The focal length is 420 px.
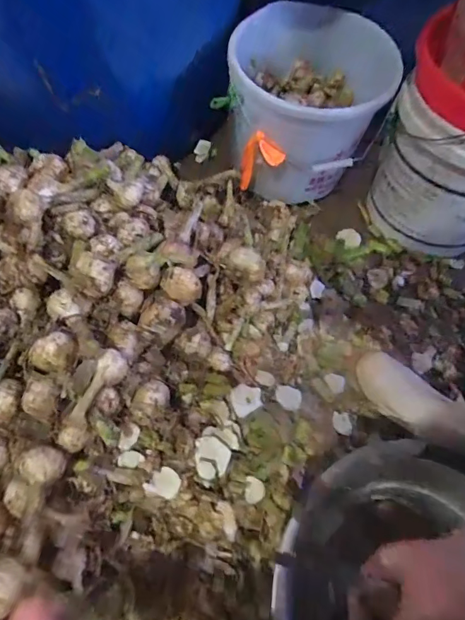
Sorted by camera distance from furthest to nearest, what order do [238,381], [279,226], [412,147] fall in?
[279,226], [412,147], [238,381]

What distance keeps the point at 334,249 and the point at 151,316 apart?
1.314 ft

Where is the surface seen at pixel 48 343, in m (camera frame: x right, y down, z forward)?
(-0.208, 0.037, 0.462)

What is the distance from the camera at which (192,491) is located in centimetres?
51.5

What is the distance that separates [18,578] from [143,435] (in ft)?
0.58

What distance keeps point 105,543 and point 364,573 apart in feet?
0.96

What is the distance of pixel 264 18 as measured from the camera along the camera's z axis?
687mm

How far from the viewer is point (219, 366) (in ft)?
1.90

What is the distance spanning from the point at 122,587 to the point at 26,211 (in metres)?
0.47

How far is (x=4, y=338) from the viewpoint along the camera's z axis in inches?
20.05

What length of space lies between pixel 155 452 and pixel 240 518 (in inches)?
5.00

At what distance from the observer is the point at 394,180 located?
0.71 metres

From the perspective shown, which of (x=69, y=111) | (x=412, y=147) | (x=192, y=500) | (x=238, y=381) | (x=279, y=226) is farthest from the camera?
(x=69, y=111)

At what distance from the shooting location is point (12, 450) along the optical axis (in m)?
0.47

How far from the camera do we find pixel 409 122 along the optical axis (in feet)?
2.12

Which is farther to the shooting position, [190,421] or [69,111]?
[69,111]

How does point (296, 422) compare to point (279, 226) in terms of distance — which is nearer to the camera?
point (296, 422)

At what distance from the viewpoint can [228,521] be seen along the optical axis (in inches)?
20.10

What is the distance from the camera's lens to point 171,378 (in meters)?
0.56

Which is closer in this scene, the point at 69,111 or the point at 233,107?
the point at 233,107

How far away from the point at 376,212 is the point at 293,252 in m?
0.20

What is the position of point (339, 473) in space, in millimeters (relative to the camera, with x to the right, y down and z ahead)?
(117, 180, 476)

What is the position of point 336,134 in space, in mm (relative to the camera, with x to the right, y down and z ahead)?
(158, -268, 635)
